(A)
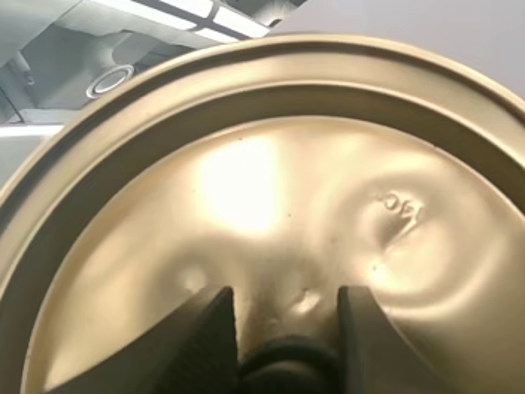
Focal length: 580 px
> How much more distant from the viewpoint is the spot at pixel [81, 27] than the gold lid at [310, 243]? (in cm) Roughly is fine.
My estimate is 103 cm.
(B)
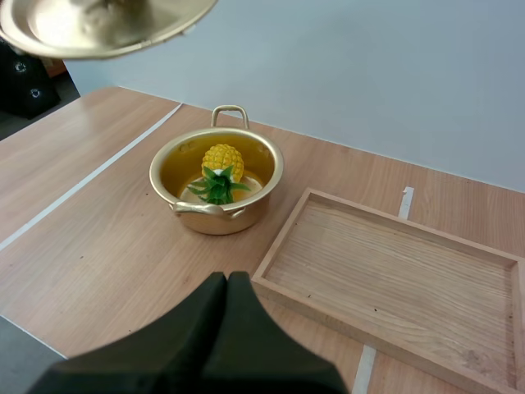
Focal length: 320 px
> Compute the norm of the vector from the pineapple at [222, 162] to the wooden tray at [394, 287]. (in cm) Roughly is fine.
The distance is about 26 cm.
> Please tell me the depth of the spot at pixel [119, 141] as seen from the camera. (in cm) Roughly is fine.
Roughly 55 cm from the viewpoint.
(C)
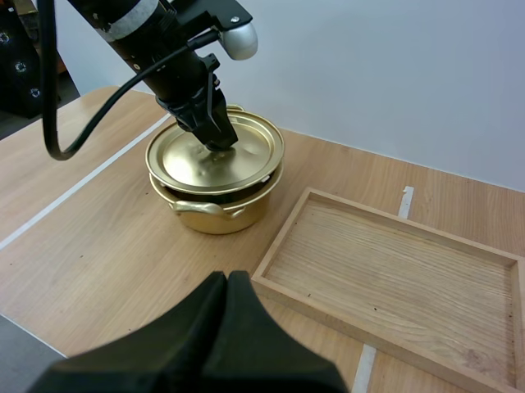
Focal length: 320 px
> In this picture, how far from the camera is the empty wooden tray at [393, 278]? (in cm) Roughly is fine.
It's 35 cm away.
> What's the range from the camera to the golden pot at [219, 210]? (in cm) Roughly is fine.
It's about 33 cm away.
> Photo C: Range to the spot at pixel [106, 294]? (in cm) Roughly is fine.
Approximately 35 cm.
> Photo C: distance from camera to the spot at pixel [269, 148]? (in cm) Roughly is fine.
Estimated at 40 cm.
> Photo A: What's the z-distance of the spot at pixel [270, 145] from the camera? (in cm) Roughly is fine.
Roughly 14 cm from the viewpoint.
